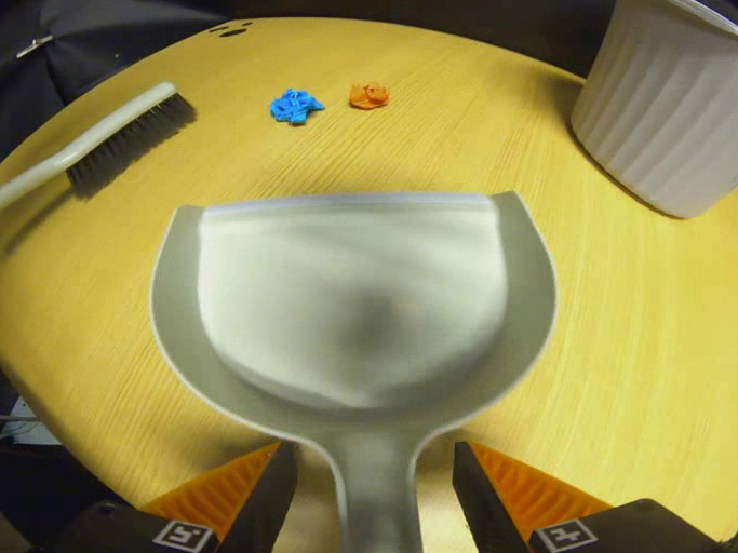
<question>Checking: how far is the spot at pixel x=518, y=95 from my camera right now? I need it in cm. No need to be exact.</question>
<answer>It's about 33 centimeters away.</answer>
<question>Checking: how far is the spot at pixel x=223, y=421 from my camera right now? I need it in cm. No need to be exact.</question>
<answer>It's about 16 centimeters away.</answer>
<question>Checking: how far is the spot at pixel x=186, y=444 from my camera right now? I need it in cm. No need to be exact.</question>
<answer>It's about 15 centimeters away.</answer>
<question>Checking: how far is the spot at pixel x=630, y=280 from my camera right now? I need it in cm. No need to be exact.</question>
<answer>It's about 21 centimeters away.</answer>
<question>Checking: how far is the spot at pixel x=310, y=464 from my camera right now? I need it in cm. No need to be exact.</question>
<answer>It's about 15 centimeters away.</answer>
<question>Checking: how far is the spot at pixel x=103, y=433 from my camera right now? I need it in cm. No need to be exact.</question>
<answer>It's about 14 centimeters away.</answer>
